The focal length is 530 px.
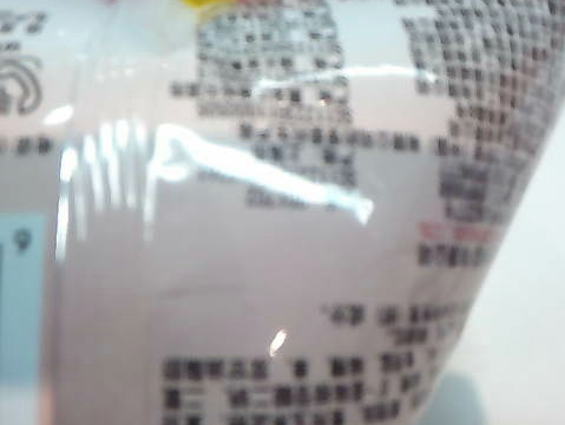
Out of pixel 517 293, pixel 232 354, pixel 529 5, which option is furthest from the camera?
pixel 517 293

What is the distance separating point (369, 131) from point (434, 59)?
1.4 cm

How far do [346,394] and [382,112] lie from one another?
0.033 meters

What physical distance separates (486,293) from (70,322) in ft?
0.731

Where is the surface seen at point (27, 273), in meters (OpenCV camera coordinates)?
(-0.028, 0.007, 0.057)

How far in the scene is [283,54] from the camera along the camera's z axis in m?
0.066

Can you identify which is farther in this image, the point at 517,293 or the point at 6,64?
the point at 517,293

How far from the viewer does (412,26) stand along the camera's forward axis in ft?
0.234

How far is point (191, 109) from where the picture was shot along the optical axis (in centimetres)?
6.0

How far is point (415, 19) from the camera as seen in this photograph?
0.236ft

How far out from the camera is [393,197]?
2.48 inches

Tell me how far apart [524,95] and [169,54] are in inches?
1.86

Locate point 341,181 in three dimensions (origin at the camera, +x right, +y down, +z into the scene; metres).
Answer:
(0.007, -0.003, 0.061)

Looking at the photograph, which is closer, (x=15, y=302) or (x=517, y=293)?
(x=15, y=302)

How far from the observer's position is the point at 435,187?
6.6 cm

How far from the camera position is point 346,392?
60 mm

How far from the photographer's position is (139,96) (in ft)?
0.201

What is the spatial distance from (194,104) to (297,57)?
15mm

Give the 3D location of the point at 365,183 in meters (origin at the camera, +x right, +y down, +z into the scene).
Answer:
(0.009, -0.003, 0.062)

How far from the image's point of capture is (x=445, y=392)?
24.0 centimetres

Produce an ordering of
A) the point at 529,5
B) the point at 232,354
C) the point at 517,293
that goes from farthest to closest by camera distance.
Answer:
the point at 517,293 → the point at 529,5 → the point at 232,354
